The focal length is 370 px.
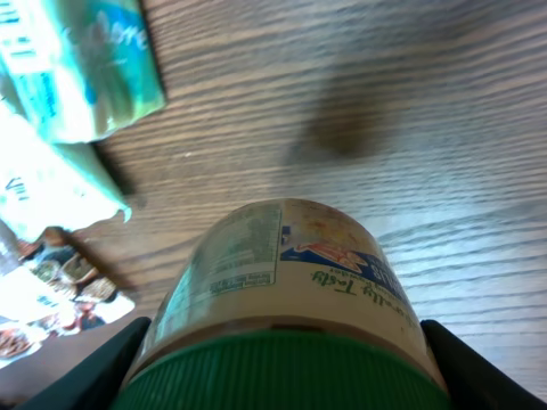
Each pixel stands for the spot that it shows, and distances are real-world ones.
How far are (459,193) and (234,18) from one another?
11.8cm

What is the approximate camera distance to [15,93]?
168mm

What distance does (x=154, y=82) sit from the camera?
166mm

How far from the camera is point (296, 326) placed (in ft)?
0.210

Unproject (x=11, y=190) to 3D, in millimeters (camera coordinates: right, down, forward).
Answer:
(-143, -8, 210)

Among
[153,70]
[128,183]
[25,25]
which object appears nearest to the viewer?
[25,25]

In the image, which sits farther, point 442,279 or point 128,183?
point 128,183

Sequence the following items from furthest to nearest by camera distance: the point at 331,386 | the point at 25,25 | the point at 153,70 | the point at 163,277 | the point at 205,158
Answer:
the point at 163,277
the point at 205,158
the point at 153,70
the point at 25,25
the point at 331,386

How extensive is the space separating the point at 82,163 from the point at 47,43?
0.243 feet

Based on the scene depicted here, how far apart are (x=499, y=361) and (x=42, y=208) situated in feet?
0.864

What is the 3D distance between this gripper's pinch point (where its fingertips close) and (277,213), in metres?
0.033

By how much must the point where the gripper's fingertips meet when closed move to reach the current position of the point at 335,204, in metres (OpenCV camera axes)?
(0.024, -0.035, 0.080)

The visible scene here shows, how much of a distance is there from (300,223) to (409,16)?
0.089 m

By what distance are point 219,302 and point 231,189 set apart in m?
0.121

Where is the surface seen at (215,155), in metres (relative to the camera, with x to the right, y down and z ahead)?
(-0.028, -0.024, 0.183)

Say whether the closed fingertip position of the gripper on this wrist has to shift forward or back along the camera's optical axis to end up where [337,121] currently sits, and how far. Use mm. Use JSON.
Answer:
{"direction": "forward", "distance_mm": 60}

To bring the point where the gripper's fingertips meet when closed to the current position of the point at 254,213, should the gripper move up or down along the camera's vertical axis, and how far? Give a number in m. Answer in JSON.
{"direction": "up", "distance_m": 0.032}

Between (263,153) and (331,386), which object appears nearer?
(331,386)

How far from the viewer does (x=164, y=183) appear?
203 mm

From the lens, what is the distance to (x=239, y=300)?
71 millimetres

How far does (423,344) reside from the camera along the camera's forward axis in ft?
0.243

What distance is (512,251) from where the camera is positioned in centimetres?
15.7

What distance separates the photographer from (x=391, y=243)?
175 millimetres

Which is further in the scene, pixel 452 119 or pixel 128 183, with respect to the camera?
pixel 128 183

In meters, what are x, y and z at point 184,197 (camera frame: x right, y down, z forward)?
(-0.048, -0.004, 0.203)

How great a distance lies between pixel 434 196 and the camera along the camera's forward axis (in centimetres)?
15.7

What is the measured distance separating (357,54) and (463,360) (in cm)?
11.3
